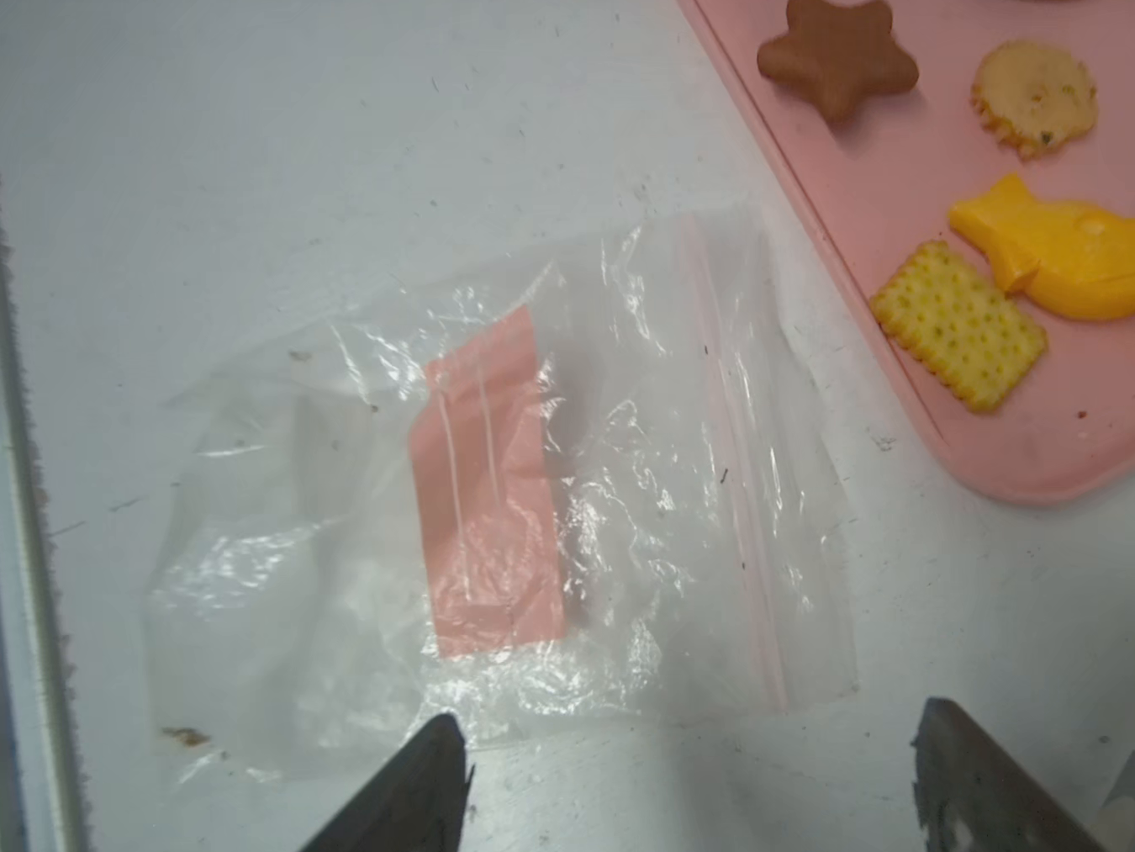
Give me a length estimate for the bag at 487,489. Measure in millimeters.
It's about 202mm long.
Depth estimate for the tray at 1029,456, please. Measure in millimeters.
I'd estimate 172mm.
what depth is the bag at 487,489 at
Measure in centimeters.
That's 17.3cm.
